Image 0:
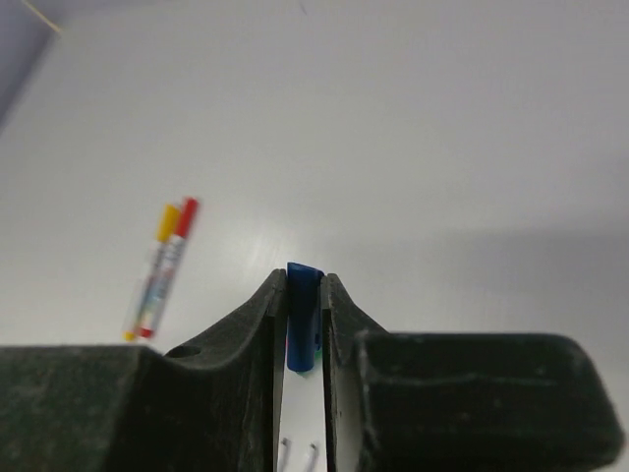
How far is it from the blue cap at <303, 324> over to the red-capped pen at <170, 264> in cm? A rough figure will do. 28 cm
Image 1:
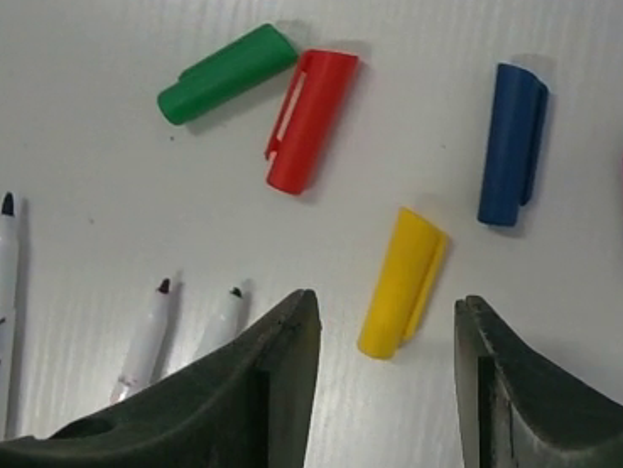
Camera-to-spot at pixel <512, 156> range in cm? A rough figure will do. 17 cm
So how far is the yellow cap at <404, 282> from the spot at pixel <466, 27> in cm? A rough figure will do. 7 cm
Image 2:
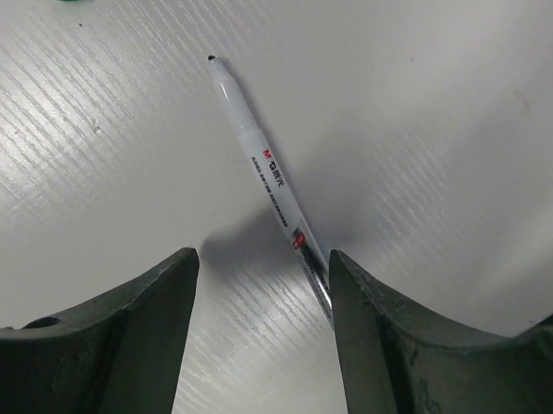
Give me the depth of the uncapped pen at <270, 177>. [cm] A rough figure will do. 14 cm
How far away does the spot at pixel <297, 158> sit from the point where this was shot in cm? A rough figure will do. 15 cm
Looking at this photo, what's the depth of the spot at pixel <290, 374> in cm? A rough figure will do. 17 cm
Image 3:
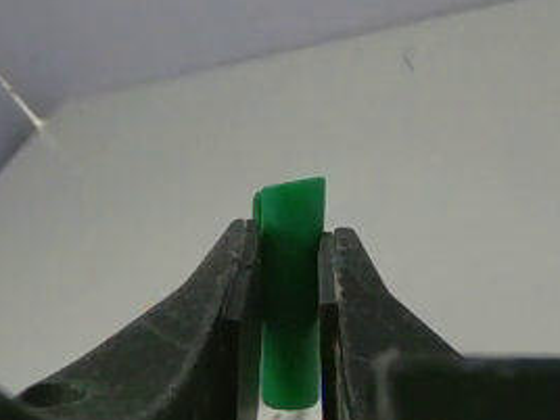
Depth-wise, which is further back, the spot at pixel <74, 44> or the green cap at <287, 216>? the spot at pixel <74, 44>
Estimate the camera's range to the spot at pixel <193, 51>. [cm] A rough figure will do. 83 cm
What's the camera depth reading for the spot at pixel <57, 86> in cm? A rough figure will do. 95 cm
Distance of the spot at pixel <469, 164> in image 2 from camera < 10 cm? no
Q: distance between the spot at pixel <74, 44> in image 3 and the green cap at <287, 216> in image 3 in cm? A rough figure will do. 79 cm
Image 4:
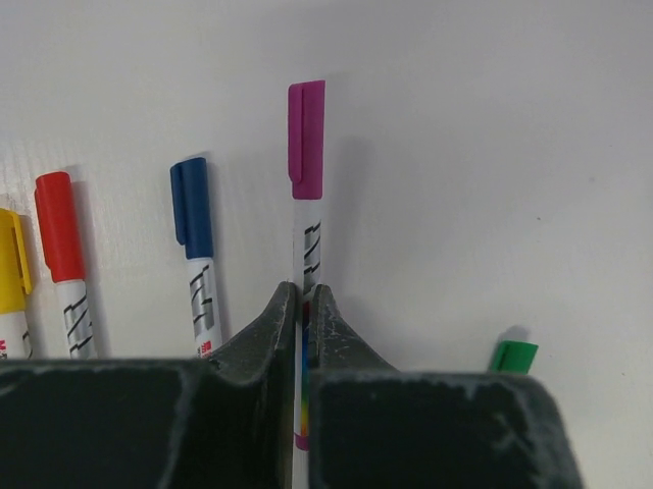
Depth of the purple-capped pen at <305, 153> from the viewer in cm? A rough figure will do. 13 cm
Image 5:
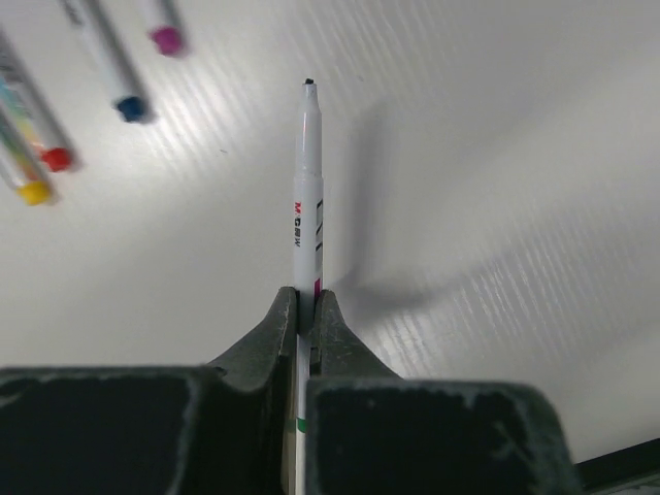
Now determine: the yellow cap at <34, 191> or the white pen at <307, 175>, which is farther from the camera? the yellow cap
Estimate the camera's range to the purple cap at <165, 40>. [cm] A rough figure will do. 16 cm
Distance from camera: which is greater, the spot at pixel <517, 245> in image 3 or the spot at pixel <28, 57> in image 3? the spot at pixel <28, 57> in image 3
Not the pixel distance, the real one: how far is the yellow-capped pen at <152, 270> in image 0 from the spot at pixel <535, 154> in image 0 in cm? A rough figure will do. 36 cm
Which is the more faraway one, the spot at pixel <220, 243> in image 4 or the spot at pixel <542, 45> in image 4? the spot at pixel <542, 45> in image 4
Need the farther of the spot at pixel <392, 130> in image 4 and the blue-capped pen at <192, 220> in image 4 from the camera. the spot at pixel <392, 130> in image 4
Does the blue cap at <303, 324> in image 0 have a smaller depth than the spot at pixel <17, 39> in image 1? yes
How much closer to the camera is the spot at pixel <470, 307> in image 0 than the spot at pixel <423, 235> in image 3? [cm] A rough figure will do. 22 cm
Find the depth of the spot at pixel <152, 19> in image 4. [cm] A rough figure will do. 17 cm
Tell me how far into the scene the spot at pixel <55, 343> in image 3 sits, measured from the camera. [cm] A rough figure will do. 61 cm
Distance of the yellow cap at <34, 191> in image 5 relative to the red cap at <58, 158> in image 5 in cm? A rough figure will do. 2 cm
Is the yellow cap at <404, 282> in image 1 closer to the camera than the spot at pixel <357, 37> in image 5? no
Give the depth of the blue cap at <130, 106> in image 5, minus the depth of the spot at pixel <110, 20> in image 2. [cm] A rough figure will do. 3 cm
